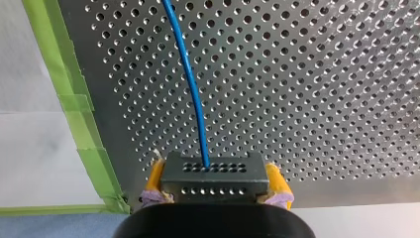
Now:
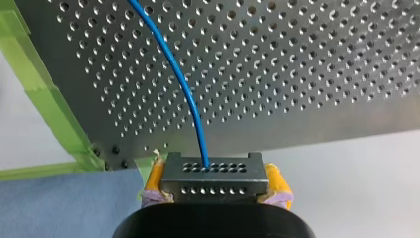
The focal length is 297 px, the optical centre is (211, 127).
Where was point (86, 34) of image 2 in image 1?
[137, 114]
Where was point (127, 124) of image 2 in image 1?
hidden
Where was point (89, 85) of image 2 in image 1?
[131, 149]
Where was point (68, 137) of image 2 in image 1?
[104, 186]
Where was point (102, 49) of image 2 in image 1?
[147, 124]
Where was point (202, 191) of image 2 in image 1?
moved
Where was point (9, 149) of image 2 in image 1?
[49, 191]
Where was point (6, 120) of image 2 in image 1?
[54, 169]
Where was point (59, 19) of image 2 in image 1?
[119, 102]
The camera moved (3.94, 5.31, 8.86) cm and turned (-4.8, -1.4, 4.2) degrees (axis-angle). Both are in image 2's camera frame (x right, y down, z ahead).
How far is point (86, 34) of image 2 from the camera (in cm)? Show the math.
Same point in image 1: (137, 114)
Lens distortion: small
With the camera's turn undone = (137, 114) rotated by (4.8, 1.4, -4.2) degrees = (143, 94)
Disparity in y = 94 - 34 = 60 px
Pixels from centre = 94 - 127 = -33 px
Depth = (focal length × move down - pixels from centre × move ahead) / disparity = (297 × 5.31 - (-33) × 8.86) / 60 = (1577.07 - (-292.38)) / 60 = 1869.45 / 60 = 31.2 cm
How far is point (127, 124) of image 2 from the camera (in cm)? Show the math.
Same point in image 1: hidden, so can't triangulate
Depth by eye ≈ 39.5 cm
